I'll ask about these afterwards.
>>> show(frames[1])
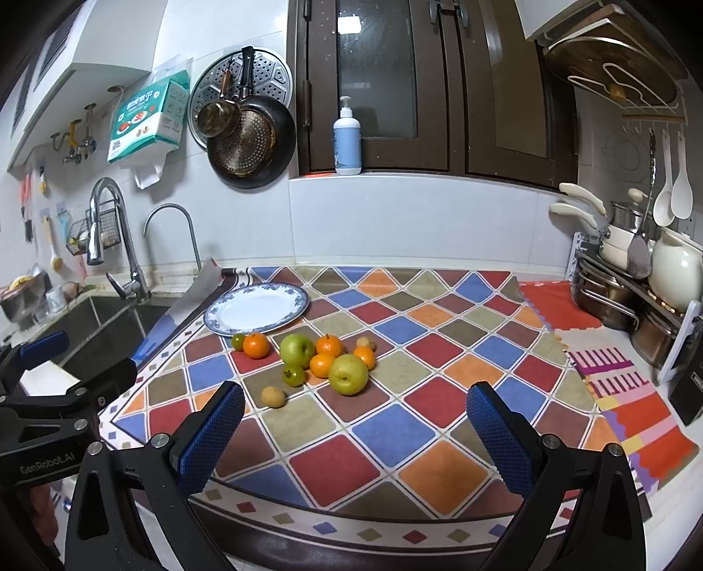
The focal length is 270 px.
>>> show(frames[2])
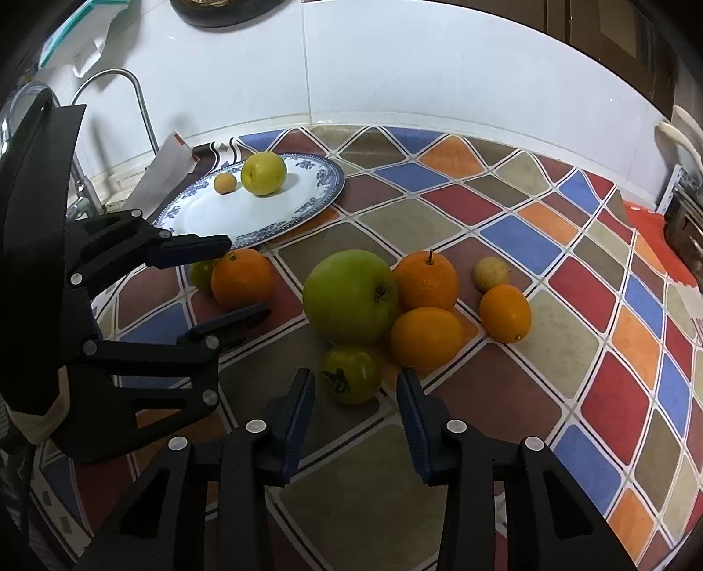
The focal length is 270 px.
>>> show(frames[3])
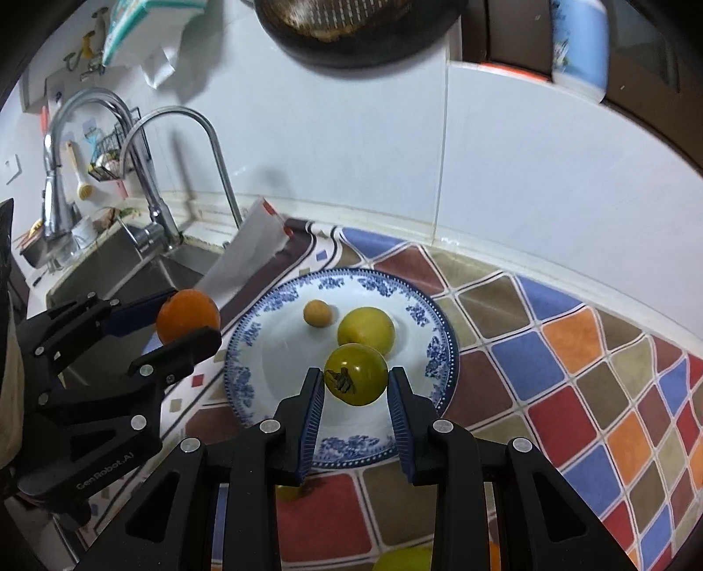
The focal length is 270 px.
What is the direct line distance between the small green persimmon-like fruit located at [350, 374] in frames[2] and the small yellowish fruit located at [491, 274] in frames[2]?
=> Somewhere around 0.112 metres.
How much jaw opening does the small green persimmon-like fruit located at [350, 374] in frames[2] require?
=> Best guess: 0.028 metres.
